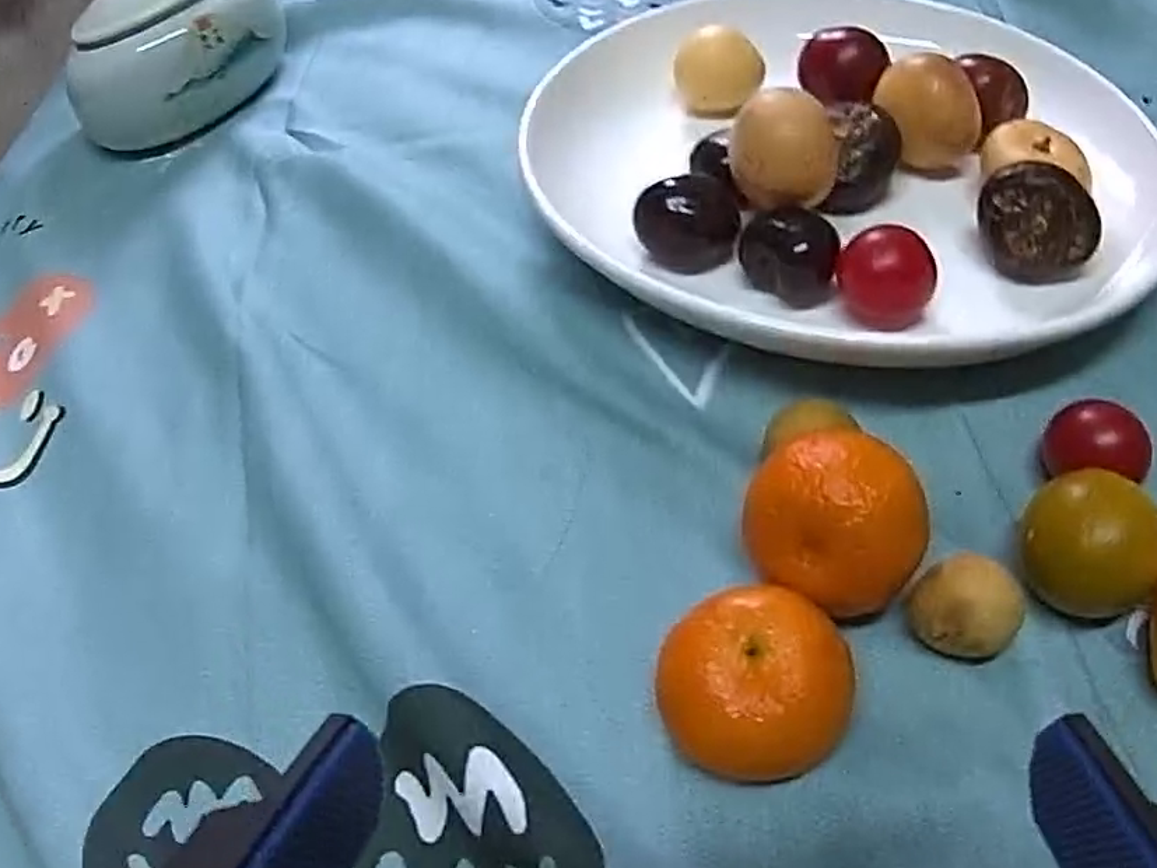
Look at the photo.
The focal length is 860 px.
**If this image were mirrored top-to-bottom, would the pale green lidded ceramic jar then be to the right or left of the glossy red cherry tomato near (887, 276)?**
left

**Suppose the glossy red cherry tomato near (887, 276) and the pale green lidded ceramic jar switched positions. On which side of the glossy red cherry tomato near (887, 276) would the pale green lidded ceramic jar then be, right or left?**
right

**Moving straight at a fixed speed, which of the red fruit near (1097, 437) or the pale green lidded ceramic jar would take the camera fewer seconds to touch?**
the red fruit

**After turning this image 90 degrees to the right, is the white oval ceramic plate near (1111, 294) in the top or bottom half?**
bottom

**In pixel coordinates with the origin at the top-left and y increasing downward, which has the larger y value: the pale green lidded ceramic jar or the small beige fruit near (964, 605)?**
the small beige fruit

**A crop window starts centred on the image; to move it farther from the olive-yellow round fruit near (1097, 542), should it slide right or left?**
left

